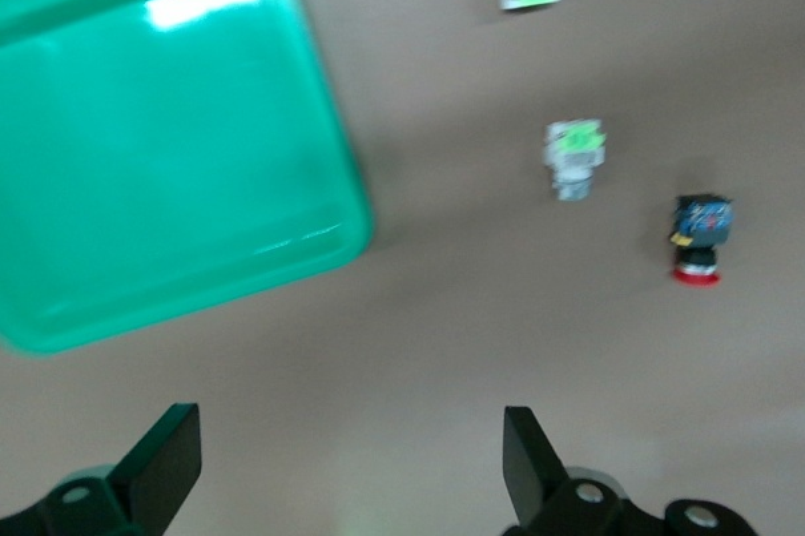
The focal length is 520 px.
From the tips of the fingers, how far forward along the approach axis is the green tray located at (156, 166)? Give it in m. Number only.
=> 0.260
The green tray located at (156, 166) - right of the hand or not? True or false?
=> false
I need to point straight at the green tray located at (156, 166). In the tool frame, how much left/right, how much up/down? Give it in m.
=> 0.176 left; 0.085 up
